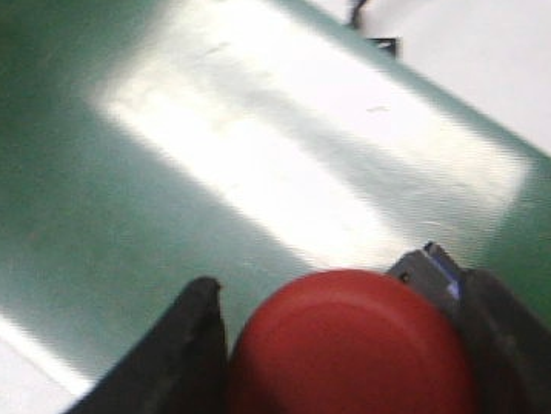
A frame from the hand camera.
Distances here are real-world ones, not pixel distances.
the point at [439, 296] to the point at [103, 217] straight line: 125 mm
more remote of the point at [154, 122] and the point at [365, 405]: the point at [154, 122]
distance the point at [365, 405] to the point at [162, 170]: 168 mm
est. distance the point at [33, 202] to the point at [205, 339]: 183 mm
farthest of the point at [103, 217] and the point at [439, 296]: the point at [103, 217]
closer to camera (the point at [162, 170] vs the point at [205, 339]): the point at [205, 339]
